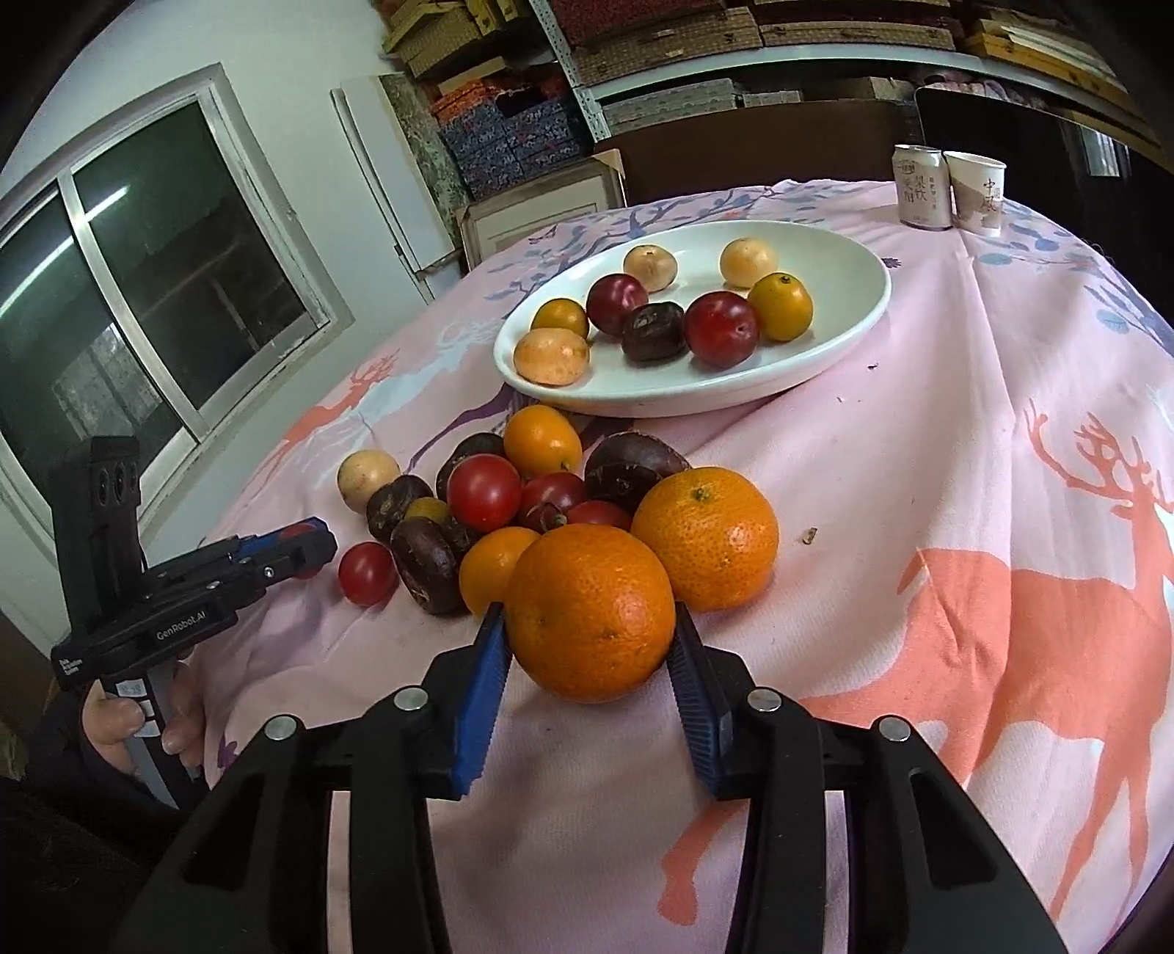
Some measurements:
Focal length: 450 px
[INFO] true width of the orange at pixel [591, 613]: 0.041 m
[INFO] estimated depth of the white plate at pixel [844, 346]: 0.166 m
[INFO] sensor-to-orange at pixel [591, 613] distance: 0.095 m
